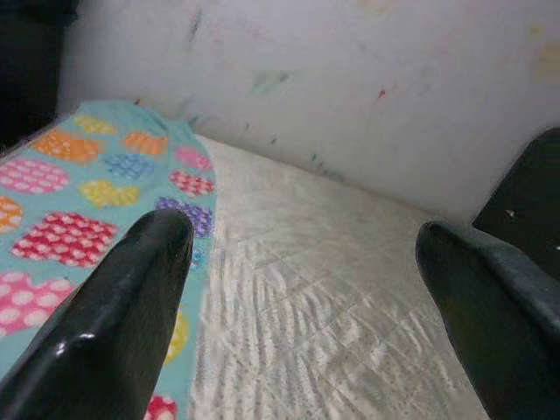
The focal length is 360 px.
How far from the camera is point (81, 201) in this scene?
0.727 m

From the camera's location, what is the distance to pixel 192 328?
565 millimetres

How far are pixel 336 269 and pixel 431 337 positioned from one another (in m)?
0.261

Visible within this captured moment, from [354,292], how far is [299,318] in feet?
0.662

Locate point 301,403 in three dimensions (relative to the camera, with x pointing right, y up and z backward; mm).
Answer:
(28, -290, -526)

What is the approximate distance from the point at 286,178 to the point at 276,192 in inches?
6.53

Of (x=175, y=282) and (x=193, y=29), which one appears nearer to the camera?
(x=175, y=282)

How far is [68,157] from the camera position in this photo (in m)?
0.838

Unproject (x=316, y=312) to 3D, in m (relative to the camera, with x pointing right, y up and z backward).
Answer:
(0.068, -0.209, -0.717)

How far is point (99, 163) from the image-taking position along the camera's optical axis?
34.20 inches

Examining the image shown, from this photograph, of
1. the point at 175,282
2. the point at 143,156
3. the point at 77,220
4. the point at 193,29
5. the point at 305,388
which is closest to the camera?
the point at 175,282

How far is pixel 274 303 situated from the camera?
69.4 cm

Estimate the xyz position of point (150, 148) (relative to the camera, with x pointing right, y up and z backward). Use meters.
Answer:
(-0.390, 0.181, -1.037)

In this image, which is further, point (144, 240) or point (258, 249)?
point (258, 249)

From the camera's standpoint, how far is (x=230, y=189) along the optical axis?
41.23 inches

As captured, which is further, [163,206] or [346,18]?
[346,18]

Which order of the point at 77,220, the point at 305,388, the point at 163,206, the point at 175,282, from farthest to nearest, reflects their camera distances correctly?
the point at 163,206 > the point at 77,220 > the point at 305,388 > the point at 175,282

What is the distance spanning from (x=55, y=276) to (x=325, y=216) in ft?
2.548

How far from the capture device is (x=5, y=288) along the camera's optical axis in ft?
1.652

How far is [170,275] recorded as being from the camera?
8.0 cm

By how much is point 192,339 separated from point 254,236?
361 millimetres

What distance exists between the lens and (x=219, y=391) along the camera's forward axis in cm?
49.3

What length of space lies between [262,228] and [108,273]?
0.859m
